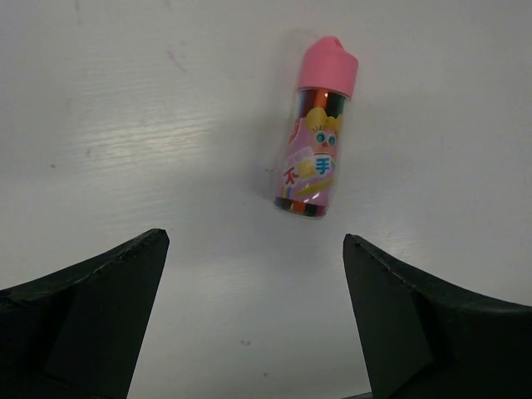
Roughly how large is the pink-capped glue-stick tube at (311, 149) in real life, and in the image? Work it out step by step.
Real size: about 12.9 cm
Endpoints: (299, 213), (335, 37)
Size in pixels = sqrt((335 - 299)^2 + (213 - 37)^2) = 180 px
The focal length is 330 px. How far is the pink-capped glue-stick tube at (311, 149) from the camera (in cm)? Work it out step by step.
Distance from the camera = focal length * real size / size in pixels = 330 * 12.9 / 180 = 23.6 cm
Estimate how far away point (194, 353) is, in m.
0.295
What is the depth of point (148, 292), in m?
0.130
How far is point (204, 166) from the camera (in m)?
0.267
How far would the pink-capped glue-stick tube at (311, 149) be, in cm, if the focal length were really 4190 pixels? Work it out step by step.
Distance from the camera = focal length * real size / size in pixels = 4190 * 12.9 / 180 = 300.3 cm
